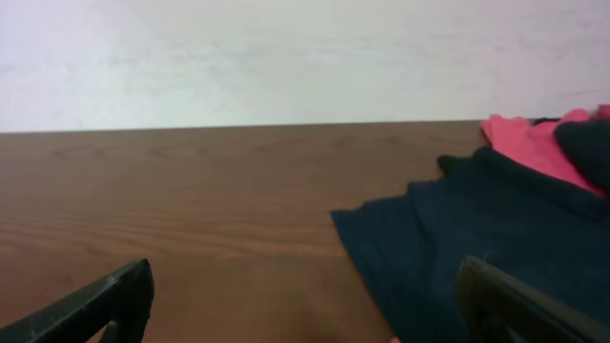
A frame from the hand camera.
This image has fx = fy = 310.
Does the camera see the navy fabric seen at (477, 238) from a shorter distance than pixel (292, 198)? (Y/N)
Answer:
Y
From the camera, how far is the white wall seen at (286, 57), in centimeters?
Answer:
about 55.6 centimeters
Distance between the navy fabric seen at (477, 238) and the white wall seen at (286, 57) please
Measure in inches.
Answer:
about 16.5 inches
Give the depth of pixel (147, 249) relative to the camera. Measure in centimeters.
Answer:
about 34.5 centimeters
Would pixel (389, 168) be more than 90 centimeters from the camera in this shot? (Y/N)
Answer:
N
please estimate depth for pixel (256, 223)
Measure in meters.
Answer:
about 0.371 meters
